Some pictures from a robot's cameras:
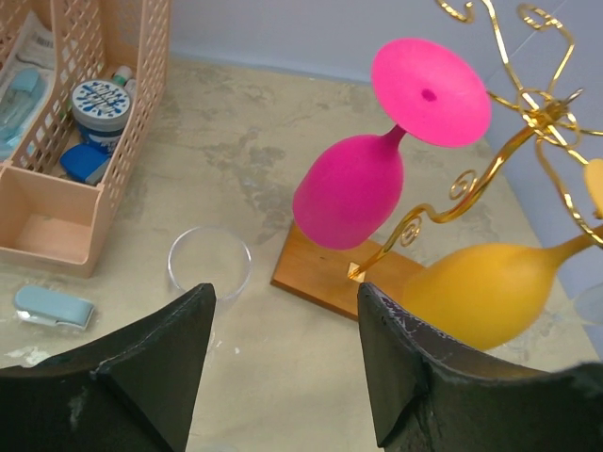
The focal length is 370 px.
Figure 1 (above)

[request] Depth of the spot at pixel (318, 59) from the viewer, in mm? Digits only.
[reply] 699
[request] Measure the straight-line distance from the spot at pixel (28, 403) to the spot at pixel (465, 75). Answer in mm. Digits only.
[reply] 242
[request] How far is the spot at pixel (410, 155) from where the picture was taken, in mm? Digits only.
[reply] 696
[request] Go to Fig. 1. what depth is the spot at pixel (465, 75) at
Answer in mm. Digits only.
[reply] 216
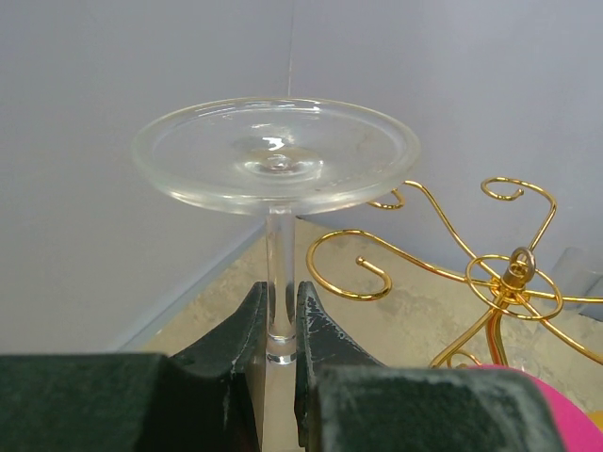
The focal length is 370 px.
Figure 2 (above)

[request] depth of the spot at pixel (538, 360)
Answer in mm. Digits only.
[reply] 578
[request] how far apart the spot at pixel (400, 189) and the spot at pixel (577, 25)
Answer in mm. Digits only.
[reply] 374
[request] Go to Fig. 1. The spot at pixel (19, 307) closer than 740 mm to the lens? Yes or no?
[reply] Yes.
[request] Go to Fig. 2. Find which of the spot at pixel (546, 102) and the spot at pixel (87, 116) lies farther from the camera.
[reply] spot at pixel (546, 102)
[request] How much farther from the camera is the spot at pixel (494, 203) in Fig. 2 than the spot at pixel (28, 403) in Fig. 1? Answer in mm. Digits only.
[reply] 639
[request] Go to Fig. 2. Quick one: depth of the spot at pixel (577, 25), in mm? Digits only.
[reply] 525
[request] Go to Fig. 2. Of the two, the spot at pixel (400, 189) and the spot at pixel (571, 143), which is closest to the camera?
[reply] spot at pixel (571, 143)
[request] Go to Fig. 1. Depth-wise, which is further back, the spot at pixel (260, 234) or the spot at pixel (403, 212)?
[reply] spot at pixel (403, 212)
